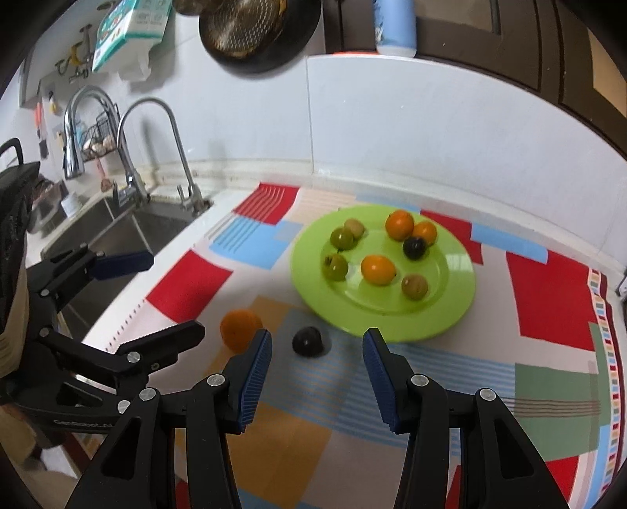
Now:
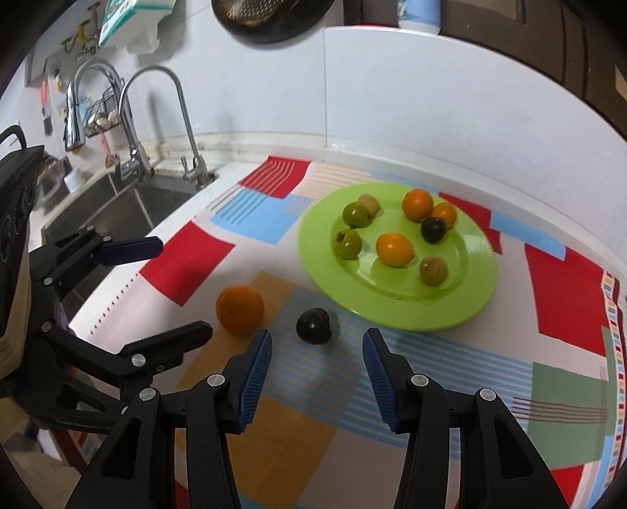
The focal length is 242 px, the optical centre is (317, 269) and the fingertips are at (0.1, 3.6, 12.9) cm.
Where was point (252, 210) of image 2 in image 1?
[247, 237]
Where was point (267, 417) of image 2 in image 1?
[266, 422]
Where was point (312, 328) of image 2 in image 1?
[306, 344]
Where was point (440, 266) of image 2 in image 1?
[420, 282]
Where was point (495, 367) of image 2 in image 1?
[478, 370]
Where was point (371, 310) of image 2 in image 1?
[358, 326]
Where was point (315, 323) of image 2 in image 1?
[308, 340]
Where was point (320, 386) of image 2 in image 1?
[315, 394]
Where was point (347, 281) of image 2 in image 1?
[335, 301]
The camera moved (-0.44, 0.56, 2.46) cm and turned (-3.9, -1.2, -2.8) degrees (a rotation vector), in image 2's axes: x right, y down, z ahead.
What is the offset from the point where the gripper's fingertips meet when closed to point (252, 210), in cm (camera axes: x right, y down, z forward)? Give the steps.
Same point in image 1: (247, 237)
Lens distortion: small
Corrected for the turn = (247, 237) rotated by (3.9, 1.2, 2.8) degrees = (254, 217)
Shift in y = 217 - 210 = 7 px, too small to triangulate
Estimated depth ≈ 30.5 cm
Right of the camera ≈ -8.5 cm
Down from the camera ≈ -7.7 cm
From the fingertips = (right, down, depth) - fingertips = (-8.5, -7.7, 30.5) - (0.1, 3.6, 12.9) = (-8.6, -11.3, 17.6) cm
Between the fingers? no
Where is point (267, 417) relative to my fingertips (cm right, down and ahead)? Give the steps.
Same point in image 1: (266, 422)
Lens distortion: too large to triangulate
Estimated depth ≈ 14.4 cm
Right of the camera ≈ -3.5 cm
Down from the camera ≈ 10.4 cm
From the fingertips = (right, down, depth) - fingertips = (-3.5, 10.4, 14.4) - (0.1, 3.6, 12.9) = (-3.6, 6.8, 1.5) cm
Between the fingers? no
